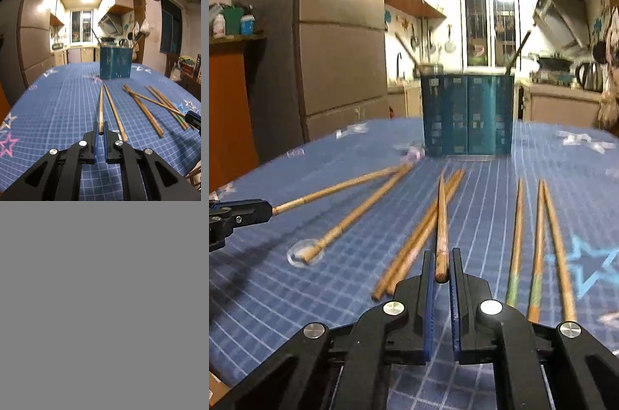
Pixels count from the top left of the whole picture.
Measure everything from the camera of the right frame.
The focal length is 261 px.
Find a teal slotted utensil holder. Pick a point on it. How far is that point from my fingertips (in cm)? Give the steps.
Where the fingertips would meet: at (442, 260), depth ≈ 12.9 cm
Teal slotted utensil holder: at (467, 115), depth ≈ 38.6 cm
Forward = object depth − fingertip depth = 38.6 − 12.9 = 25.7 cm
Right of the fingertips ≈ 4.1 cm
Down from the fingertips ≈ -14.9 cm
Total distance = √(forward² + right² + down²) = √(25.7² + 4.1² + (-14.9)²) = 30.0 cm
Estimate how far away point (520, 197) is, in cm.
28.0
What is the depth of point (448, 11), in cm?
284.5
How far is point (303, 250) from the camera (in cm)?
20.6
